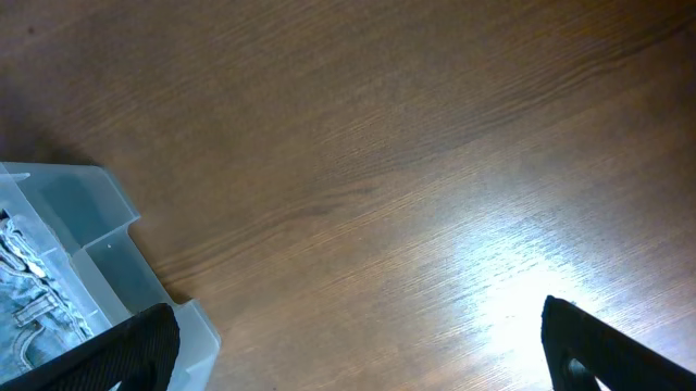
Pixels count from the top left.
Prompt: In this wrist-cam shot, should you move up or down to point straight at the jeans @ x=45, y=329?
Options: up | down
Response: down

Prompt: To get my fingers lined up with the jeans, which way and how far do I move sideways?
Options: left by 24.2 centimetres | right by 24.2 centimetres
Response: left by 24.2 centimetres

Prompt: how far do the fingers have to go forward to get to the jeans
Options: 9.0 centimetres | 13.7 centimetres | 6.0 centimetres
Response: 13.7 centimetres

